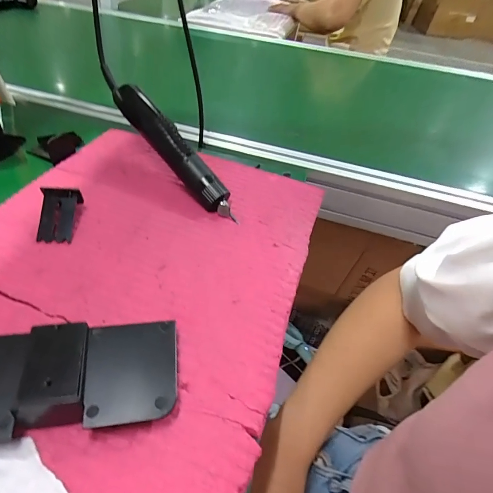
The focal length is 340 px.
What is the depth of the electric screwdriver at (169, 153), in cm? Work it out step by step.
Edges: (119, 86), (236, 222)
Real size across the line of sight ≈ 21.5 cm
Size in the image = √((236 - 119)² + (222 - 86)²) = 179 px
Depth = focal length × real size / size in the image = 340 × 21.5 / 179 = 40.8 cm
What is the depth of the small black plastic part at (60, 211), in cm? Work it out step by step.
Edges: (60, 187), (60, 243)
Real size across the line of sight ≈ 5.6 cm
Size in the image = 243 - 187 = 56 px
Depth = focal length × real size / size in the image = 340 × 5.6 / 56 = 34.0 cm
